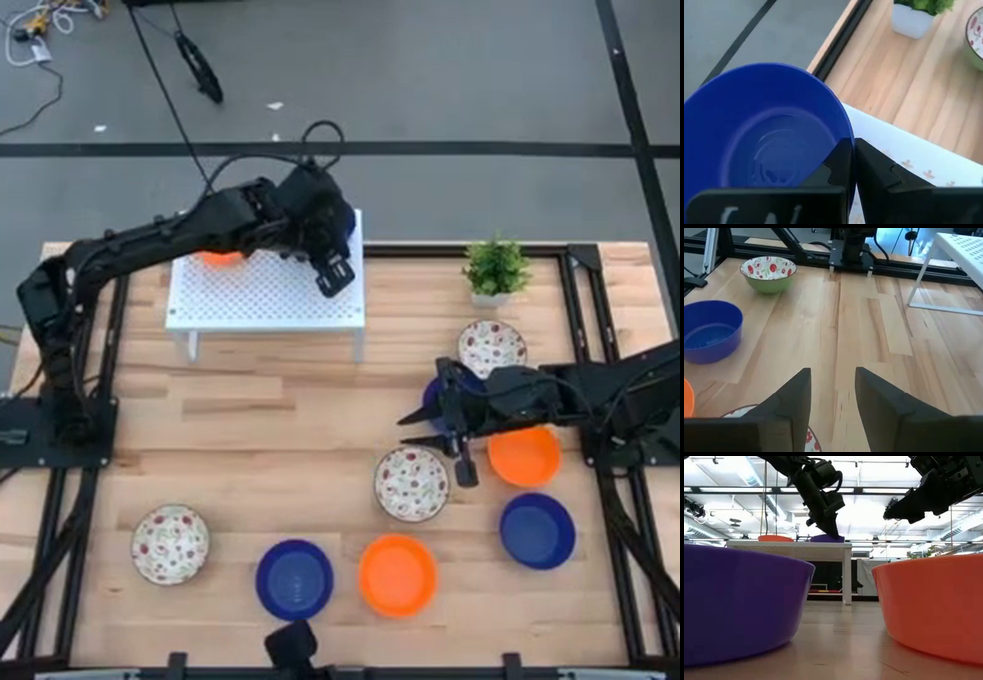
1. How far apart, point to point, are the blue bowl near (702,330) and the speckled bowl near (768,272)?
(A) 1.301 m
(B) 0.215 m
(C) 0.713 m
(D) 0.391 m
B
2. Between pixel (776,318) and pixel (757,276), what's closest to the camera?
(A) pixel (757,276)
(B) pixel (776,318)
B
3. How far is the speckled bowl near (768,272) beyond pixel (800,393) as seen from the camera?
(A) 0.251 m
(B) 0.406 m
B
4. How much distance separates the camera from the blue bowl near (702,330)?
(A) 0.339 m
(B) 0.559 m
A
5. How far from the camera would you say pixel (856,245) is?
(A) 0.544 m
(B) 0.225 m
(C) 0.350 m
A
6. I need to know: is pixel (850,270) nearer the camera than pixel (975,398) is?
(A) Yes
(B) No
B
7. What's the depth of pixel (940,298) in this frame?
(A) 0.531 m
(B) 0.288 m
A
